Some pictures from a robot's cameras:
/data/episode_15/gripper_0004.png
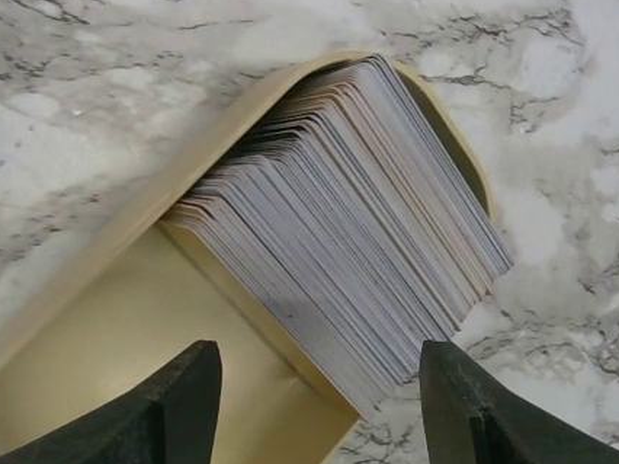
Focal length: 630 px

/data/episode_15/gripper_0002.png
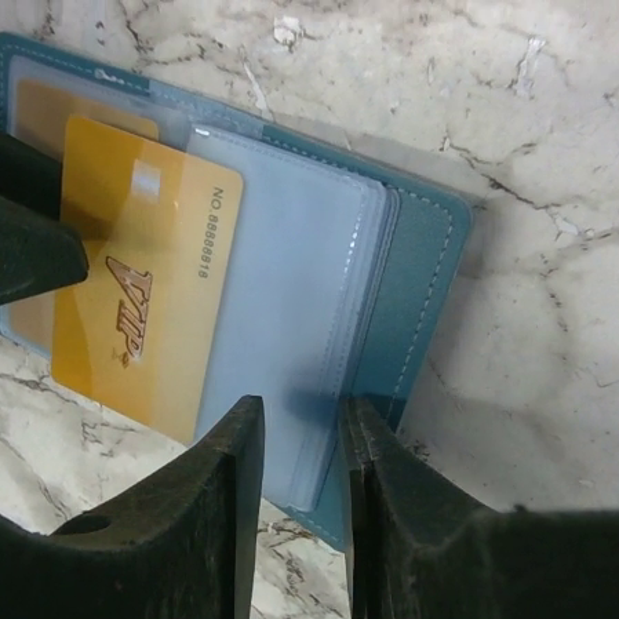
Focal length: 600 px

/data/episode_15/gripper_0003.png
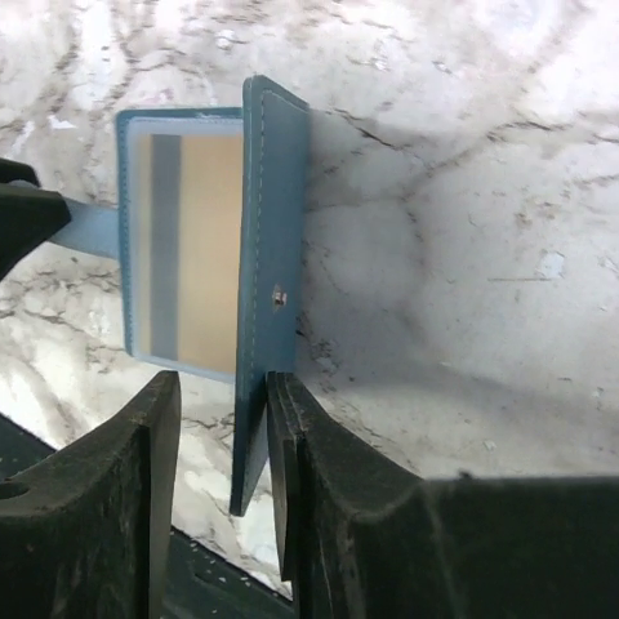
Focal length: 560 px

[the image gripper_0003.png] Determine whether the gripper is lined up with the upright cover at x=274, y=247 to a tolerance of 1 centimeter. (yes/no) no
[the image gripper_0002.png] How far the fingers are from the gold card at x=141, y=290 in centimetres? around 5.9 centimeters
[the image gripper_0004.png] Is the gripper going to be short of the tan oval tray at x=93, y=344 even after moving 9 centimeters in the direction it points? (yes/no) no
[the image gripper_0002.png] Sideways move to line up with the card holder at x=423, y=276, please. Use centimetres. 2.9 centimeters right
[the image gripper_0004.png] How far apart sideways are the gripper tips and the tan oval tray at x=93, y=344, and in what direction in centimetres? 7.7 centimeters left
